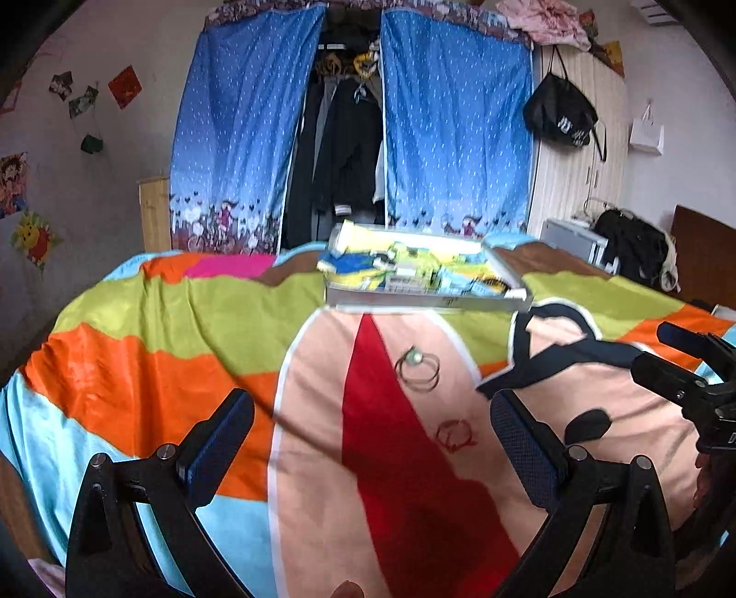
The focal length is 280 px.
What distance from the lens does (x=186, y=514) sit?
0.042 m

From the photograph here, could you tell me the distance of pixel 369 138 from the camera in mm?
1024

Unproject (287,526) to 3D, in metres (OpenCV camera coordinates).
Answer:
(-0.068, 0.178, 0.175)

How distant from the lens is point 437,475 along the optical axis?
248mm

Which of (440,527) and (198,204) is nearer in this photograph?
(440,527)

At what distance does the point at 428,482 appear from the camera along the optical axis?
234mm

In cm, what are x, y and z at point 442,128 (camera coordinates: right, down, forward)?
(29.9, -74.7, 95.8)

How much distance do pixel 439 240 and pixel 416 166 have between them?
59.5cm

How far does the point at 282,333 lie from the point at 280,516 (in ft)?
0.787

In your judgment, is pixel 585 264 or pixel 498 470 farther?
pixel 585 264

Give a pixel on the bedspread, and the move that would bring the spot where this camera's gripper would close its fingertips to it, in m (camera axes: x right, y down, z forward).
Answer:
(152, 322), offset (-0.367, -0.014, 0.243)

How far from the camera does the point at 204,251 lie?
114.8cm

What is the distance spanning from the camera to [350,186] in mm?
1126

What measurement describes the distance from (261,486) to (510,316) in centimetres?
43.1

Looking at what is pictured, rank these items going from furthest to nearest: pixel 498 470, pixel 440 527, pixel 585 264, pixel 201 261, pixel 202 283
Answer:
pixel 585 264 > pixel 201 261 > pixel 202 283 > pixel 498 470 > pixel 440 527

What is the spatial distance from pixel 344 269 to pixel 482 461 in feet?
1.223

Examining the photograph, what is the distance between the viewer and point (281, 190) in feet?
3.421

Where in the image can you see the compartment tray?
[427,275]

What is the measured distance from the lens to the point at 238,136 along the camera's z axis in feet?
3.029
